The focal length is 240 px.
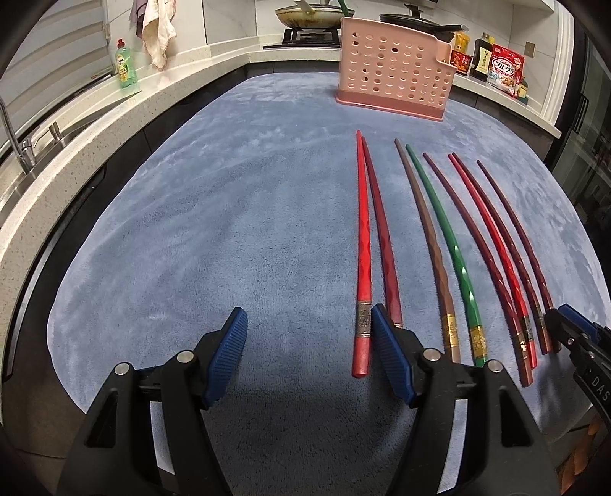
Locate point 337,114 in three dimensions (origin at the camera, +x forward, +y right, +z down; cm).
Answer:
(27.7, 4.2, -17.9)

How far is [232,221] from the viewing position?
158 millimetres

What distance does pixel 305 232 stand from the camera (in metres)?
0.15

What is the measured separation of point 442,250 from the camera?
5.72 inches

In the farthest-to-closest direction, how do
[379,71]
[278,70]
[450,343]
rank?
[278,70] > [379,71] > [450,343]

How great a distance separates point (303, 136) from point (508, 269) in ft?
0.77

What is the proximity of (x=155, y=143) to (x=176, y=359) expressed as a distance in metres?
0.39

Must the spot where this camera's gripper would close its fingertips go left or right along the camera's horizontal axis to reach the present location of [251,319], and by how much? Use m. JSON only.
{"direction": "left", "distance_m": 0.029}

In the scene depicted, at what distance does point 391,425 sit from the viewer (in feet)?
0.27

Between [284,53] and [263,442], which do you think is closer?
[263,442]

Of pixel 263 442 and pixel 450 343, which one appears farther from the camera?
pixel 450 343

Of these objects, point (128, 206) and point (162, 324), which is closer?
point (162, 324)

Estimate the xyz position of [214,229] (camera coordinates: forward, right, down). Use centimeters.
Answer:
(15.4, -6.4, -1.2)

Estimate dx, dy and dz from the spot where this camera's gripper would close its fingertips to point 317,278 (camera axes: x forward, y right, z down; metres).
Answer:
(0.003, 0.007, -0.017)

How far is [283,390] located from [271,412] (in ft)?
0.04

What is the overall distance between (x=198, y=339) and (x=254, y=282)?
0.05 m

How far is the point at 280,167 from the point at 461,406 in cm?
21.9

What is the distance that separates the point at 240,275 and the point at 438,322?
119 mm

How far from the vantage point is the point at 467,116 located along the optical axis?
1.167 ft

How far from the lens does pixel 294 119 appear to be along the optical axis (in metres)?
0.26

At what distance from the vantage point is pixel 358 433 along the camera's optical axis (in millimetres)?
83

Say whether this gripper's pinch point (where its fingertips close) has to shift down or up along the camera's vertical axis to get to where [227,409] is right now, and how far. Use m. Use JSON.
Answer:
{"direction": "down", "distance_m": 0.043}

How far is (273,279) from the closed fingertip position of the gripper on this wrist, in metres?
0.03

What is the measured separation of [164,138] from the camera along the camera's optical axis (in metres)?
0.33

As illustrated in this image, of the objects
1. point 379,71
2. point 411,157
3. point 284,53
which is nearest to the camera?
point 411,157

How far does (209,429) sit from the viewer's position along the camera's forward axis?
8.1cm

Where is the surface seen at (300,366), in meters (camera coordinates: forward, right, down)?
(0.104, -0.003, 0.058)
